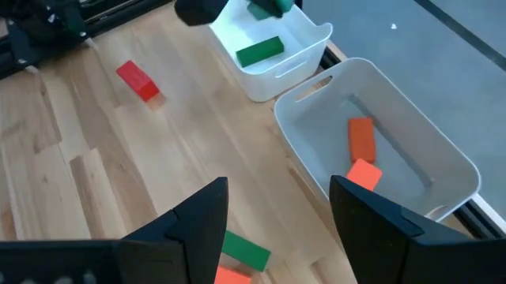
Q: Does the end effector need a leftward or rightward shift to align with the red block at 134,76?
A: left
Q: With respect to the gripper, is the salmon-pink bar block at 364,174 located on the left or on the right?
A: right
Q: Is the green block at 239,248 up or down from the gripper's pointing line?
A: down
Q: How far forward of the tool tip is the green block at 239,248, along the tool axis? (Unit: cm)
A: 14.3 centimetres
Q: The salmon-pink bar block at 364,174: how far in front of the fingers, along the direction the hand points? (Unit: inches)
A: 5.9 inches
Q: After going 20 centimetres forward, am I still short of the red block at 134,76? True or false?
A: true
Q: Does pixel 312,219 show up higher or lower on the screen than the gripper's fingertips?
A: lower
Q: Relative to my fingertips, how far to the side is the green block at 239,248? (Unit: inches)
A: 1.2 inches left
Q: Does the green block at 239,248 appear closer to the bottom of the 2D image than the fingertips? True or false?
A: true
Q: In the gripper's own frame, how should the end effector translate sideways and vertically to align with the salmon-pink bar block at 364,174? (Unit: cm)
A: 10.5 centimetres right, then 7.3 centimetres down
